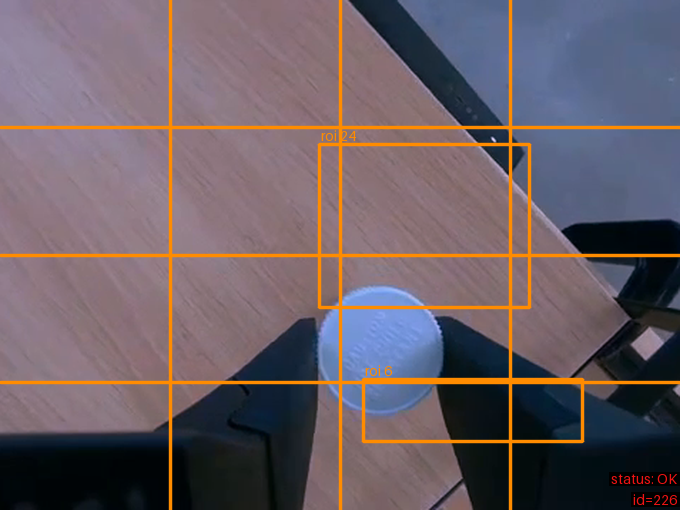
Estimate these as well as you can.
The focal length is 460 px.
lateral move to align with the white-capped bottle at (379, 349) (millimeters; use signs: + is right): -2
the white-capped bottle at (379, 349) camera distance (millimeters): 95
